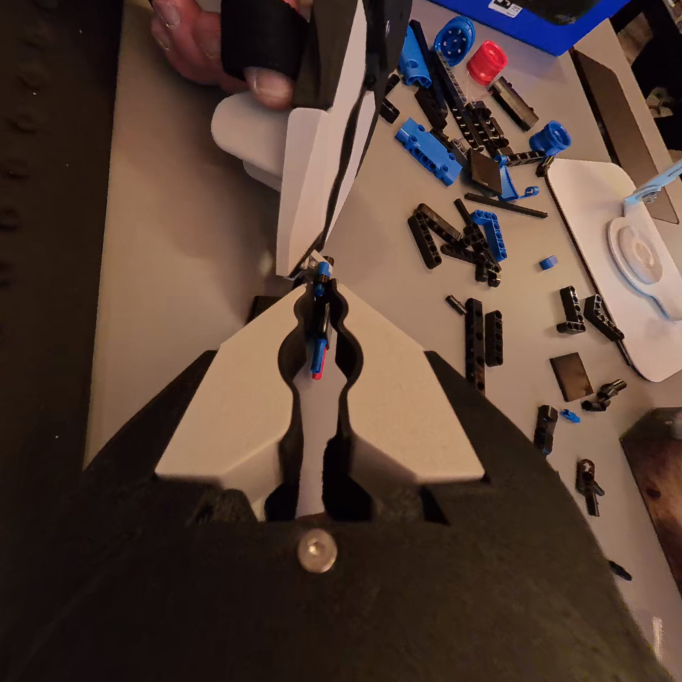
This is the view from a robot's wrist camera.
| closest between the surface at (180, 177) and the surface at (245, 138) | the surface at (245, 138) |
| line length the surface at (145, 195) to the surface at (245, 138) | 2.4 in |
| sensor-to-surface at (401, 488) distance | 2.7 in |
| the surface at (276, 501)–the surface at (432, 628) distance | 4.7 in |
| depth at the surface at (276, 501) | 6.0 in |
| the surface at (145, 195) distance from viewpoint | 6.0 in |
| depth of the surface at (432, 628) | 1.8 in |
